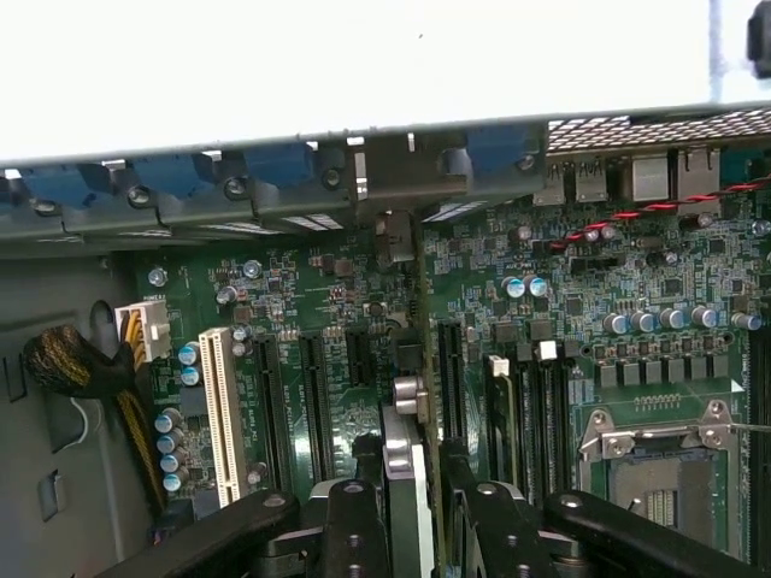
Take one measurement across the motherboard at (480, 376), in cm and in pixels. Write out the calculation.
True span ≈ 27.5 cm
Endpoints: (152, 376), (749, 376)
Span in pixels = 749 - 152 = 597 px
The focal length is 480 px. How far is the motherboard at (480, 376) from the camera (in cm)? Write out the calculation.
Depth = focal length * true span / span in pixels = 480 * 27.5 / 597 = 22.1 cm
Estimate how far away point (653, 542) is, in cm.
8.7
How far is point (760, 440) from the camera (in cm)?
22.0
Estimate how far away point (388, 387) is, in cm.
21.5
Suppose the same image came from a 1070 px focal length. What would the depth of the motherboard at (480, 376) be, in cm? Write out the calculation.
Depth = focal length * true span / span in pixels = 1070 * 27.5 / 597 = 49.3 cm
